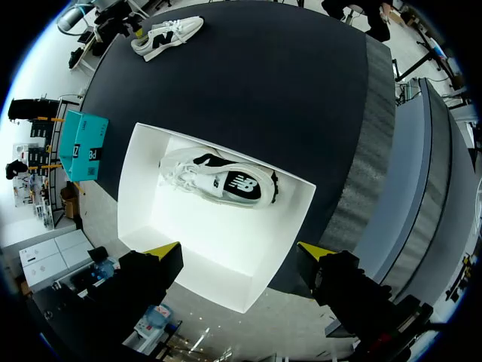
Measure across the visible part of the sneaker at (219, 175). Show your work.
True size ≈ 8.7 cm
Edges: (210, 200), (225, 159)
Size in the image = √((225 − 210)² + (200 − 159)²) = 44 px
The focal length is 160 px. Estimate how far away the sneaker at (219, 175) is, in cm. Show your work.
Distance from the camera = focal length × true size ÷ size in the image = 160 × 8.7 ÷ 44 = 31.6 cm
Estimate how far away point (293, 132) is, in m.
0.349
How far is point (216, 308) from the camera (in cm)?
137.3
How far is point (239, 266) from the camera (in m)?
0.405
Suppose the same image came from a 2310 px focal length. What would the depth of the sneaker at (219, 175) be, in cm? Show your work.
Distance from the camera = focal length × true size ÷ size in the image = 2310 × 8.7 ÷ 44 = 456.8 cm
